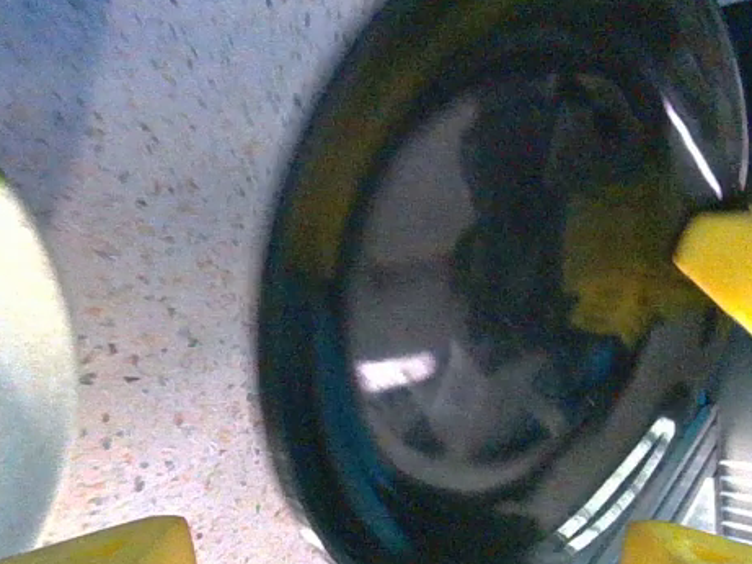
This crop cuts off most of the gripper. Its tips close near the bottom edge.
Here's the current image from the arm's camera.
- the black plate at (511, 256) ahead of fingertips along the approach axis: 7.6cm
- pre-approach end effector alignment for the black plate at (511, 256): right: 2.5cm and up: 1.7cm
